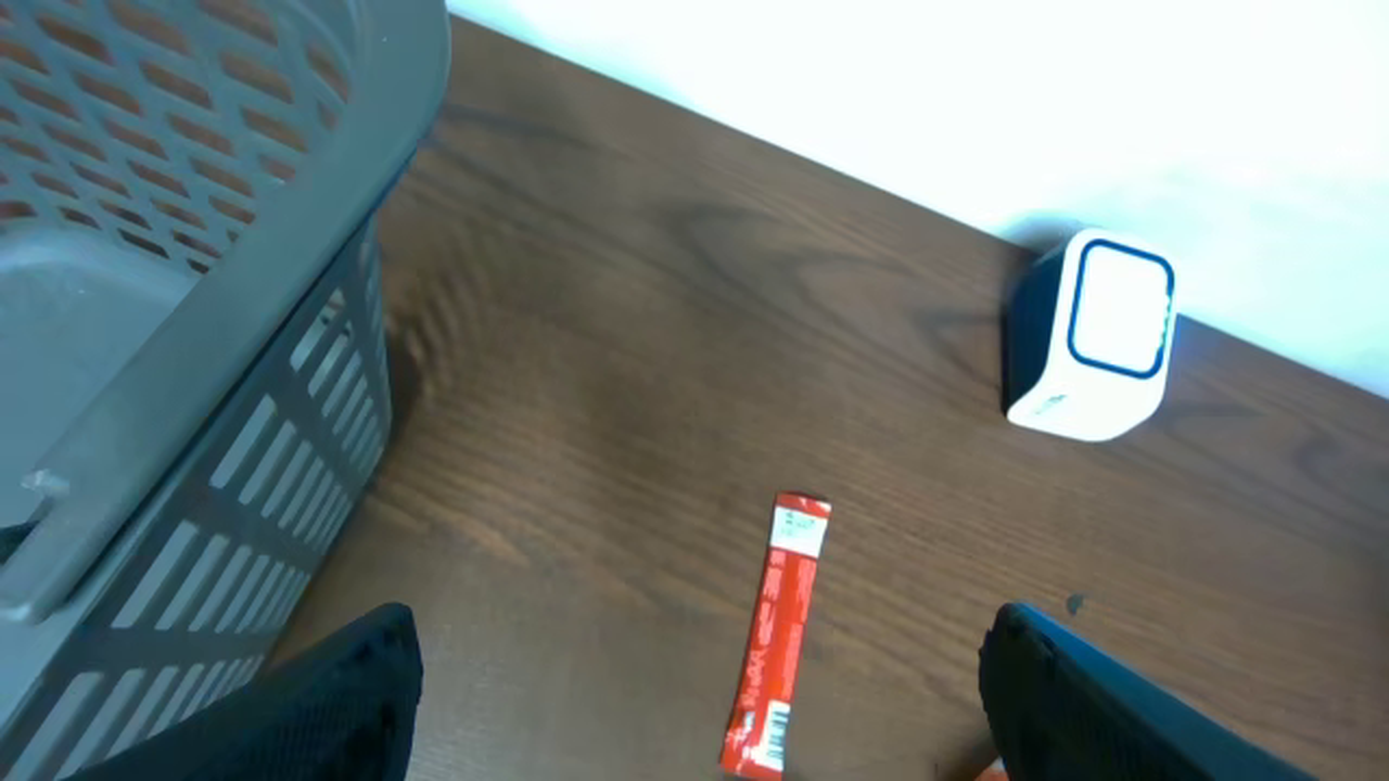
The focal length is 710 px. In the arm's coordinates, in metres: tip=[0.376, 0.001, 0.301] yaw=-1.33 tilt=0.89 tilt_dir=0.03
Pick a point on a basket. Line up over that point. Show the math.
Basket: at (213, 120)
Going straight down, the gripper lands at: (548, 675)
Error right in the image ≈ -0.146 m
Error up in the image ≈ 0.177 m
Image right, in the arm's axes = (cos(yaw), sin(yaw)) = (cos(-1.33), sin(-1.33)) = (0.238, -0.971)
Image up, in the arm's axes = (-sin(yaw), cos(yaw)) = (0.971, 0.238)
Move = error right · image right + error up · image up = -0.146 · (0.238, -0.971) + 0.177 · (0.971, 0.238) = (0.137, 0.184) m
Goal = tip + move = (0.376, 0.001) + (0.137, 0.184) = (0.513, 0.185) m
Distance to move = √(0.137² + 0.184²) = 0.229 m
Lined up before the move (within 0.02 m)? 0.229 ≥ 0.02, so no
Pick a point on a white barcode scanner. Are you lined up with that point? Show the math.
White barcode scanner: at (1092, 311)
Going straight down, the gripper lands at: (548, 675)
Error right in the image ≈ 0.319 m
Error up in the image ≈ 0.223 m
Image right, in the arm's axes = (cos(yaw), sin(yaw)) = (cos(-1.33), sin(-1.33)) = (0.238, -0.971)
Image up, in the arm's axes = (-sin(yaw), cos(yaw)) = (0.971, 0.238)
Move = error right · image right + error up · image up = 0.319 · (0.238, -0.971) + 0.223 · (0.971, 0.238) = (0.292, -0.257) m
Goal = tip + move = (0.376, 0.001) + (0.292, -0.257) = (0.668, -0.256) m
Distance to move = √(0.292² + (-0.257)²) = 0.389 m
Lined up (within 0.02 m)? 0.389 ≥ 0.02, so no
